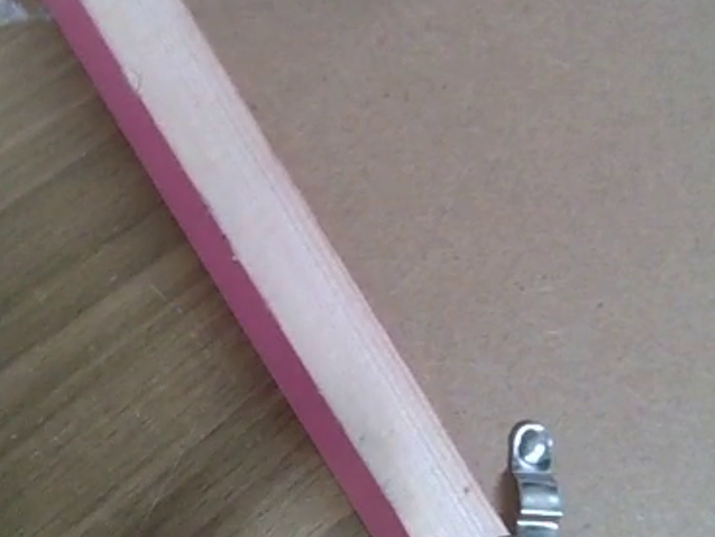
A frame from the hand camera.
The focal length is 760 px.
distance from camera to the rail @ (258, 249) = 114 millimeters
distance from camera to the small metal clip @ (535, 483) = 130 millimeters
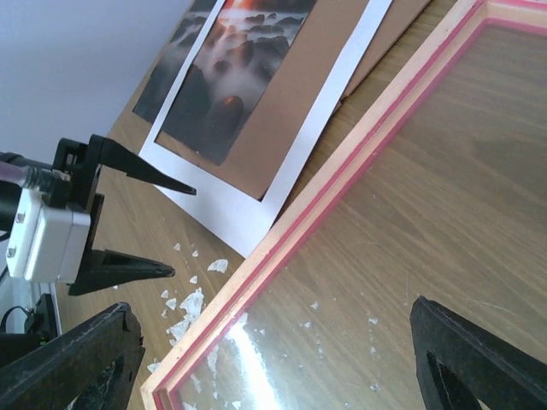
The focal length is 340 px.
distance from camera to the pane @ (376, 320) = 218 millimeters
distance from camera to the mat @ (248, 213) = 315 millimeters
